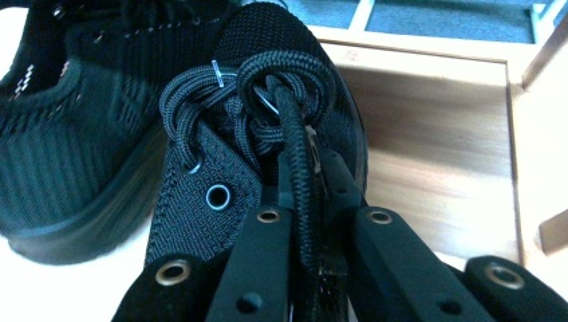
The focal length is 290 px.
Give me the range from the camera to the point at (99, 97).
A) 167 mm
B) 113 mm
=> A
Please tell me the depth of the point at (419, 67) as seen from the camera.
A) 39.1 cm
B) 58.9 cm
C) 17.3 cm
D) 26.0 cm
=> D
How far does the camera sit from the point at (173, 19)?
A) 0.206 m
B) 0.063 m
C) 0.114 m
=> A
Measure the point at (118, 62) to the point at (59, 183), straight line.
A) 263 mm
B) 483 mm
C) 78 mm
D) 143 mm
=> C
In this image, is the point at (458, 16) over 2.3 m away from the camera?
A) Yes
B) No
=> B
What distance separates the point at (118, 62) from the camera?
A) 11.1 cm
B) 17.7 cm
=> B
